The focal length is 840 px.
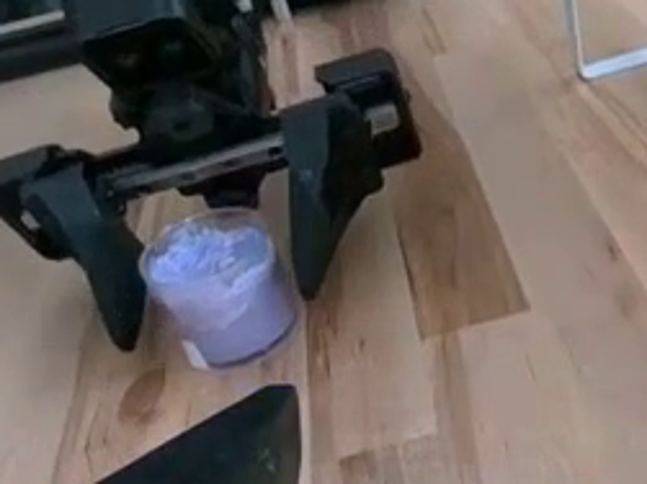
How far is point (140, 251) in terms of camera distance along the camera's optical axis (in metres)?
0.382

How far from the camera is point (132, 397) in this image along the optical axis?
1.111 ft

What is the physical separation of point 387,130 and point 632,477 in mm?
191

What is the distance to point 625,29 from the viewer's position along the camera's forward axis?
50.5 cm

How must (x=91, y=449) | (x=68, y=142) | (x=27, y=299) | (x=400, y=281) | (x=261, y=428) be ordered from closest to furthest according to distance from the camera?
(x=261, y=428) → (x=91, y=449) → (x=400, y=281) → (x=27, y=299) → (x=68, y=142)

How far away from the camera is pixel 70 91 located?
0.672 meters

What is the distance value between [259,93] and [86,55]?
0.252 feet

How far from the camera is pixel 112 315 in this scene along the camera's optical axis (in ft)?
1.107

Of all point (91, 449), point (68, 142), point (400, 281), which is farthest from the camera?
point (68, 142)

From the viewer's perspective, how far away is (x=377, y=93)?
0.358m

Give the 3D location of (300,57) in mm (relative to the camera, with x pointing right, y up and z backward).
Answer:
(-13, 130, -607)

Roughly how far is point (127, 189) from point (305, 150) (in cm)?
8.8

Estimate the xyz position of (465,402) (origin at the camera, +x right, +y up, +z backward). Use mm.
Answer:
(49, -56, -283)

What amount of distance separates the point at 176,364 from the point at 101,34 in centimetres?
12.9

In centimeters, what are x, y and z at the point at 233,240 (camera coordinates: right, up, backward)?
(-3.4, 0.0, -34.4)

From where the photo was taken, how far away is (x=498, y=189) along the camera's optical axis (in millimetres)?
391

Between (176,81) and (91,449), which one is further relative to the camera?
(176,81)

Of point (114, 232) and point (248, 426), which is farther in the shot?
point (114, 232)

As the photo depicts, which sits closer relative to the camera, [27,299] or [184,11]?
[184,11]

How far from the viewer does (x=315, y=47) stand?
0.619 metres

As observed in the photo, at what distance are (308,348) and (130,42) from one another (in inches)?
5.28

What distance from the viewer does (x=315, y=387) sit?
312mm
